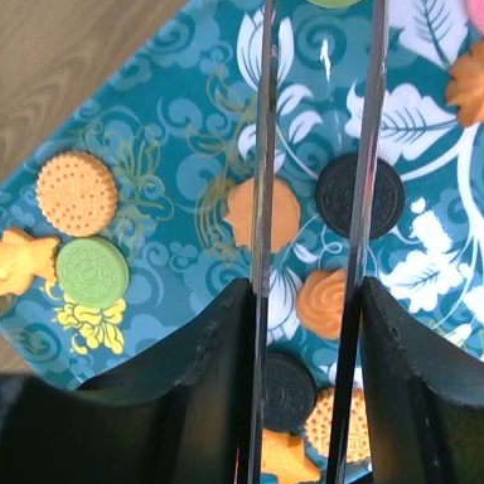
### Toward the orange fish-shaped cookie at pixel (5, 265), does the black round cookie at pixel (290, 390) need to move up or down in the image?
up

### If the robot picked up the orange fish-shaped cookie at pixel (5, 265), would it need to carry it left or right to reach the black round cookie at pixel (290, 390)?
right

